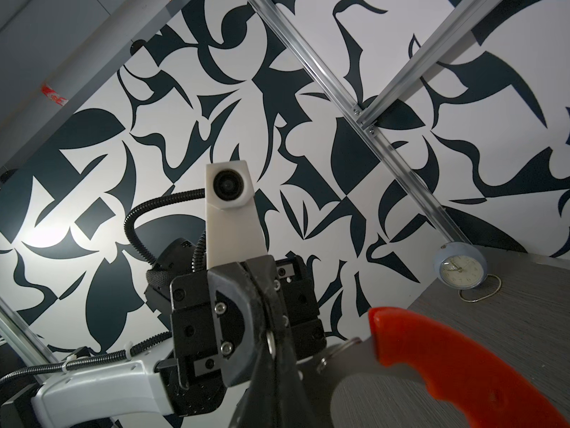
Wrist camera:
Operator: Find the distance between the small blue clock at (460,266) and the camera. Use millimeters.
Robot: 482 mm
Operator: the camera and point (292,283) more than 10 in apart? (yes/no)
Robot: No
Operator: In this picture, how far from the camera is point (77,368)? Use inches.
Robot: 11.5 in
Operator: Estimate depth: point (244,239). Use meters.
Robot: 0.181 m
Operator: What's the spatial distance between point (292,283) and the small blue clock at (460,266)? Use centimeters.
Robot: 46.1 cm
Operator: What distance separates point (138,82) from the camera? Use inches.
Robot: 24.6 in
